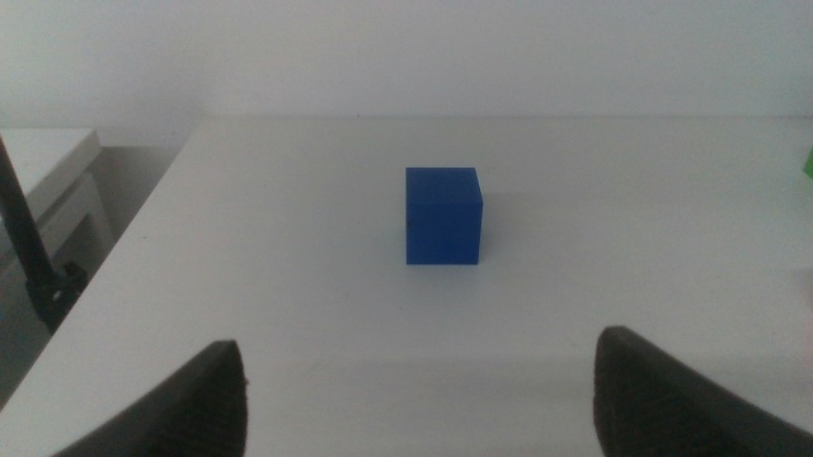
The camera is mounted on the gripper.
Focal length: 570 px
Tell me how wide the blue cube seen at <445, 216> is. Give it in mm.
I'd estimate 50 millimeters.
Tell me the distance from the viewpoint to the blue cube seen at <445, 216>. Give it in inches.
Close to 14.6 inches.
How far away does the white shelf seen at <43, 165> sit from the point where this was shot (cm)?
Maybe 52.1 centimeters.
